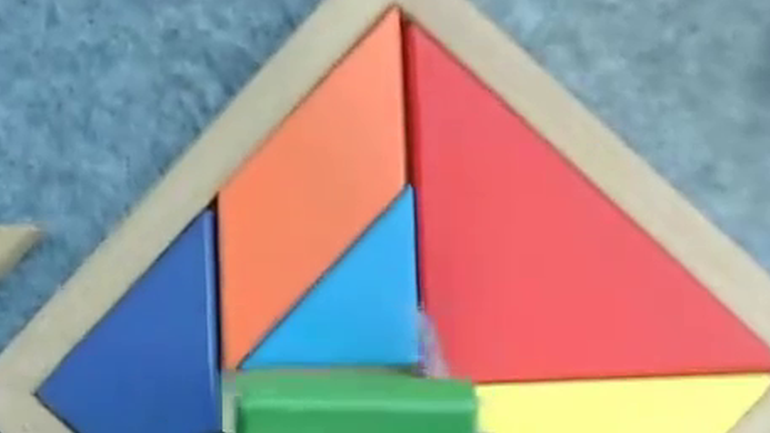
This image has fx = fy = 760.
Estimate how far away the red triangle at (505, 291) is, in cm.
14.2
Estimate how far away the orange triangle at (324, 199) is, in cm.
14.4
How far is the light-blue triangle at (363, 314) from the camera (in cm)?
14.0
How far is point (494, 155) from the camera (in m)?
0.142
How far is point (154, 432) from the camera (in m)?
0.143
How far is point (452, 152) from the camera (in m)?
0.142
